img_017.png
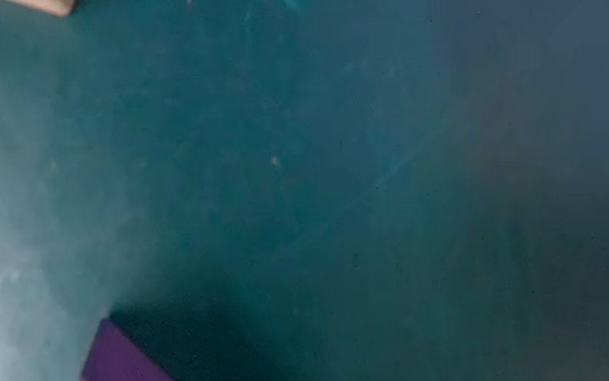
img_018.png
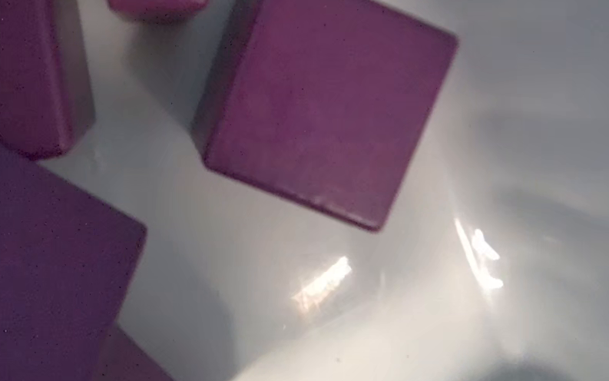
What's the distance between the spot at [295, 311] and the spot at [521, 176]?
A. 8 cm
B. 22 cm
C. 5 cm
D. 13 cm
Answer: C. 5 cm
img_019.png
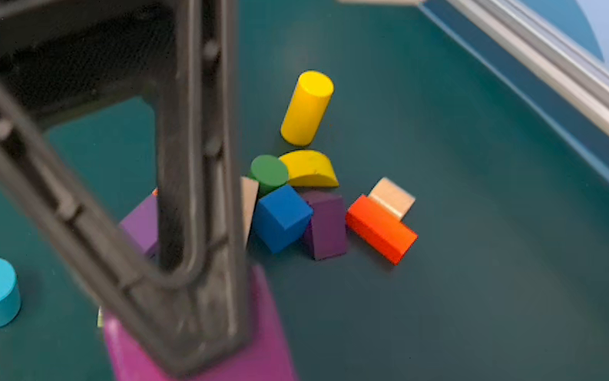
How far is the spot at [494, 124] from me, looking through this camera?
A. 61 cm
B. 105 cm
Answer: A. 61 cm
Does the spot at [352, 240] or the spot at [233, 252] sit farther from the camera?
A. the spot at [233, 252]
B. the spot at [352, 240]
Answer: B. the spot at [352, 240]
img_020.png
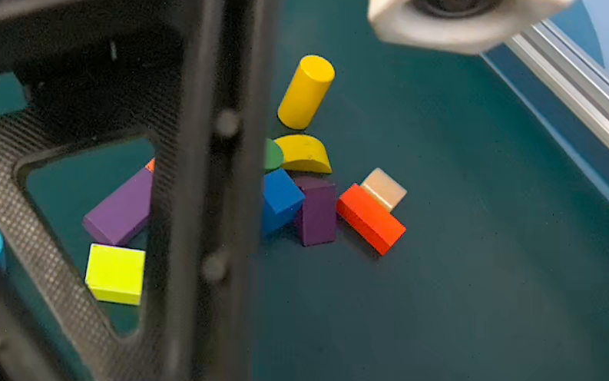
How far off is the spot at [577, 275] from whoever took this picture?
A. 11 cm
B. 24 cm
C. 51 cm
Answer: C. 51 cm
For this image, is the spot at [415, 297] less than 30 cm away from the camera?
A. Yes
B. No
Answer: B. No
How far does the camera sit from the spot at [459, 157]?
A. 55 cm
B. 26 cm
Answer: A. 55 cm
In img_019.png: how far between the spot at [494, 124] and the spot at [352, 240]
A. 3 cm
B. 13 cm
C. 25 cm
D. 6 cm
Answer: C. 25 cm
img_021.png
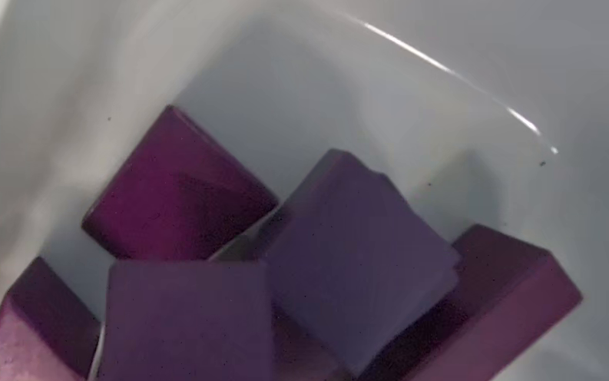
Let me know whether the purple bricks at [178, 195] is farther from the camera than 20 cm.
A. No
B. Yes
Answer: A. No
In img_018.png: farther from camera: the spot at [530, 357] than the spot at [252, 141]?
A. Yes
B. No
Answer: A. Yes
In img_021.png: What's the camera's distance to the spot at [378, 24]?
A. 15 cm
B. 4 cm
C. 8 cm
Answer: A. 15 cm
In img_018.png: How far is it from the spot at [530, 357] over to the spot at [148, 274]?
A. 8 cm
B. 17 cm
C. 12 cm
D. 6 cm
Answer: A. 8 cm
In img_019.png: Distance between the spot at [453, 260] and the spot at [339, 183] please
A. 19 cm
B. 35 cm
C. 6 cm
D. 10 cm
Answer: D. 10 cm
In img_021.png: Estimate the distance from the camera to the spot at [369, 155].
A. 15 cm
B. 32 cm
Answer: A. 15 cm
